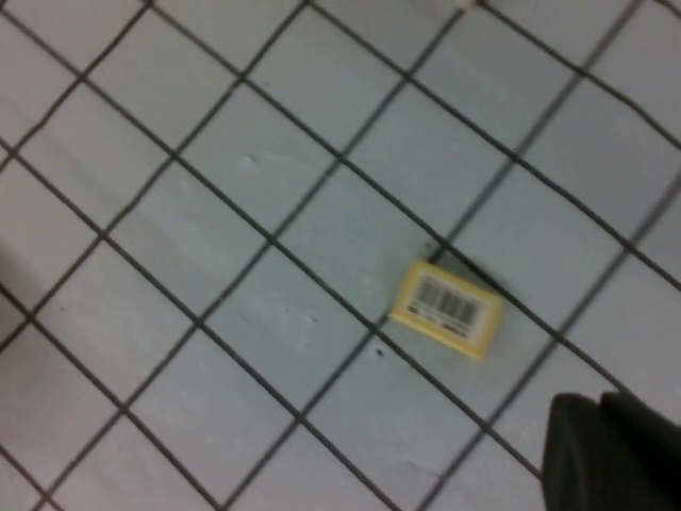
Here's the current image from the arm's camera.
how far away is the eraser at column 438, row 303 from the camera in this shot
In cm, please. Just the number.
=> 24
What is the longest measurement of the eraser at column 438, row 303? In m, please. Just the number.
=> 0.04
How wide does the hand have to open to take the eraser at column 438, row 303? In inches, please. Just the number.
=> 1
